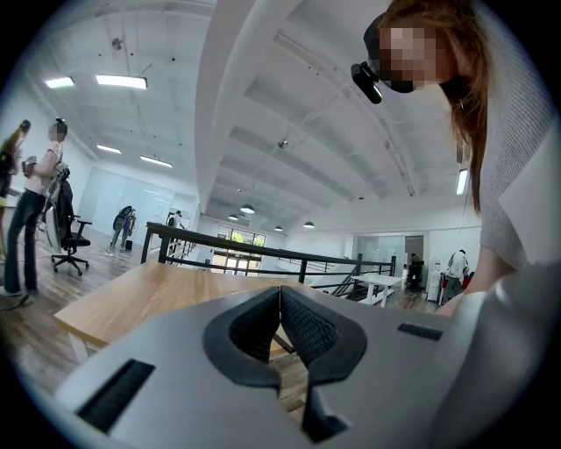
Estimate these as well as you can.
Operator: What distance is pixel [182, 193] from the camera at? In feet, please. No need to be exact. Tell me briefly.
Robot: It's roughly 15 ft from the lens.
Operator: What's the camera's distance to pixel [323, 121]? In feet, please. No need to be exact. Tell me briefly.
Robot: Roughly 8 ft from the viewpoint.
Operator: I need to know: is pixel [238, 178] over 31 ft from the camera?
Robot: Nope
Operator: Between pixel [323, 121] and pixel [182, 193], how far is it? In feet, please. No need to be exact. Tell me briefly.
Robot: I'd say 18 ft.
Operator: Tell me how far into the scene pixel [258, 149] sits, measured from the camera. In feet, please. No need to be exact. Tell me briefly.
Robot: Somewhere near 11 ft.
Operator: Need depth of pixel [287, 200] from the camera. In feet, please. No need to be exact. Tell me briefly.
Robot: 22 ft or so.
